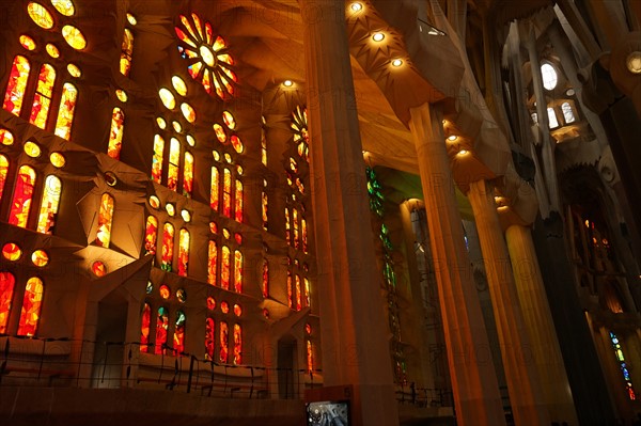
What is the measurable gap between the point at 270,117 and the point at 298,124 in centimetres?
175

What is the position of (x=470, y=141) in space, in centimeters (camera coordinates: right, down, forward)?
(421, -201, 1388)

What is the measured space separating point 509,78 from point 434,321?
44.4ft

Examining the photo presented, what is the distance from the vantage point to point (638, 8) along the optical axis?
21.2 feet

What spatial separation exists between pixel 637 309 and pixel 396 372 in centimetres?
1881

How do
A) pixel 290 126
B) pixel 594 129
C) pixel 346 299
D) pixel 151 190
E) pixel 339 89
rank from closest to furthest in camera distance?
pixel 346 299 → pixel 339 89 → pixel 151 190 → pixel 290 126 → pixel 594 129

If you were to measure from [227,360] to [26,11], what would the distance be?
10.1m

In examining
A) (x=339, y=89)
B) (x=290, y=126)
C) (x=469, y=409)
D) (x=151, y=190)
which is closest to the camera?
(x=339, y=89)

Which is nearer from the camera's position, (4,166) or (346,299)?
(346,299)

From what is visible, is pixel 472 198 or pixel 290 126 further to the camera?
pixel 290 126

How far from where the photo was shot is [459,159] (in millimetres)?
14789

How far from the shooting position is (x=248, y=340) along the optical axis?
48.9 ft

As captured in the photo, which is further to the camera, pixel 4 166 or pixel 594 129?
pixel 594 129

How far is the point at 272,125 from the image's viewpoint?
1925cm

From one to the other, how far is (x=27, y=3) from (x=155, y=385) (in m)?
9.17

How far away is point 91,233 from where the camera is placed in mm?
10859

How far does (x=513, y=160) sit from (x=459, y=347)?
12113mm

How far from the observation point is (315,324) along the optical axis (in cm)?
1770

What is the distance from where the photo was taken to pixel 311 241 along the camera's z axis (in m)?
19.9

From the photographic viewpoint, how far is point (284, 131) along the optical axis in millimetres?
19281

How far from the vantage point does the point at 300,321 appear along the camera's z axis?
15234 mm

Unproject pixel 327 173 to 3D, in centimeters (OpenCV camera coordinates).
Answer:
(10, -58, 729)

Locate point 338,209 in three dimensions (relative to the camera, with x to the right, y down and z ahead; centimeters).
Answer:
(25, -5, 706)
